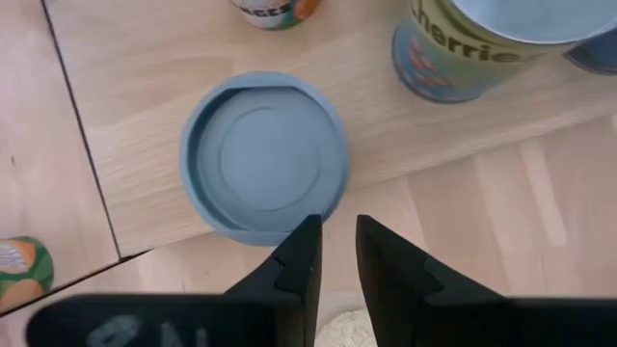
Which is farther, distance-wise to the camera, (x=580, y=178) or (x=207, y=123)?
(x=580, y=178)

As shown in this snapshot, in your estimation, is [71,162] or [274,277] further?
[71,162]

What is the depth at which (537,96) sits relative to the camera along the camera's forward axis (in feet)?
0.59

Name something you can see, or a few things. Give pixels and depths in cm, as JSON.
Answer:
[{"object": "blue-topped can", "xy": [265, 159], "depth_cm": 12.1}, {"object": "shelf", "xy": [117, 126], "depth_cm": 21.8}]

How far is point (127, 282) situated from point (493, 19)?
0.31m

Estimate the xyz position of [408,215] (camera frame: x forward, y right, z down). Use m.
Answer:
(0.236, 0.075, 0.031)

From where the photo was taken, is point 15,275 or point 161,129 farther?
point 15,275

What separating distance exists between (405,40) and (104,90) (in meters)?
0.20

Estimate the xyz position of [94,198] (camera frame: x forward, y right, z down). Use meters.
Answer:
(0.271, -0.184, 0.021)

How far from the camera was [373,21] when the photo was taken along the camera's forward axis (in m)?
0.19

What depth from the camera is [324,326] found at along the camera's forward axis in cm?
23.5

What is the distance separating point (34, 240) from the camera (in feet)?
0.91

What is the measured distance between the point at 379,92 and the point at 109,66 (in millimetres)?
185

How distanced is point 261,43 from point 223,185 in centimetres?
11.9

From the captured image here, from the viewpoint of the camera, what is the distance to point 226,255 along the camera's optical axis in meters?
0.26

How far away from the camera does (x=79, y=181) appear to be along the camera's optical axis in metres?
0.27

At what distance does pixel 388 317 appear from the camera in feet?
0.24

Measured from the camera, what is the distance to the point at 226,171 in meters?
0.12
